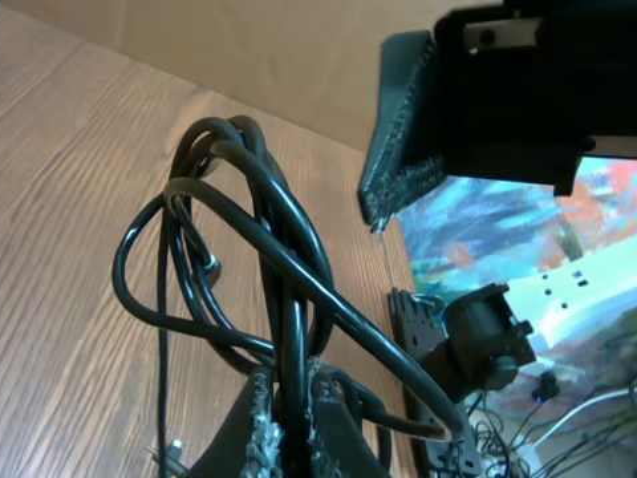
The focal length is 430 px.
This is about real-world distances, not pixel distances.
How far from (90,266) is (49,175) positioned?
0.485ft

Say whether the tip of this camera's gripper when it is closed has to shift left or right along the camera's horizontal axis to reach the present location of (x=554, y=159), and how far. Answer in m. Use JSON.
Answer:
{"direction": "right", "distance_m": 0.100}

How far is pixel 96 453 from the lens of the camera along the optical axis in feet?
1.12

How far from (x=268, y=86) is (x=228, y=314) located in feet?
1.67

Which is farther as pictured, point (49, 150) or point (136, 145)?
point (136, 145)

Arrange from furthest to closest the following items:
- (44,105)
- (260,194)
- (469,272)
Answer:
(469,272) > (44,105) > (260,194)

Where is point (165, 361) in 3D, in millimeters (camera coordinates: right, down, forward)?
(-151, 121, 419)

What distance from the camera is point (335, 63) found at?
804 millimetres

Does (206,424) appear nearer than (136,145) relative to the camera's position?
Yes

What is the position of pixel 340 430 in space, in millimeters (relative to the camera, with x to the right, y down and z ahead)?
(3, 30, 67)

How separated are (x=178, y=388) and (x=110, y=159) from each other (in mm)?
339

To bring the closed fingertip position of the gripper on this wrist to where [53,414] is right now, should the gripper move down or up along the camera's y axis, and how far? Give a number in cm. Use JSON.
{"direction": "down", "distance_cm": 11.2}

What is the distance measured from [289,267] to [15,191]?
520 millimetres

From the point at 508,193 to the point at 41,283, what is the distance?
964mm

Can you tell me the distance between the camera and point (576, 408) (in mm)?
1445

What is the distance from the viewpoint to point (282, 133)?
83.4 centimetres

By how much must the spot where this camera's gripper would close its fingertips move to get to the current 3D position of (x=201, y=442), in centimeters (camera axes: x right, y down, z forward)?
(-10.1, 15.0, 28.9)

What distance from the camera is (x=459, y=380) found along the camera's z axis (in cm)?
45.1

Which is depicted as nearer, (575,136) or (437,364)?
(575,136)

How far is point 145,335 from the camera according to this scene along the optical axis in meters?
0.43

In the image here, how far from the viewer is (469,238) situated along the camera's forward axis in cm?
113.6

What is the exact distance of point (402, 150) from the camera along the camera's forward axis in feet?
0.53

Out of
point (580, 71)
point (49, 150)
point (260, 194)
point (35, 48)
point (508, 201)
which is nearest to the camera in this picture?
point (260, 194)

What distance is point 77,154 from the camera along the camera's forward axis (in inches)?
21.95

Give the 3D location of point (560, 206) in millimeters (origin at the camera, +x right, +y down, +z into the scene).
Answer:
(583, -79, 1061)

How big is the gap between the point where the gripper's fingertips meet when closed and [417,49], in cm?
13.3

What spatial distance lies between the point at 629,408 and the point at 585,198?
667 mm
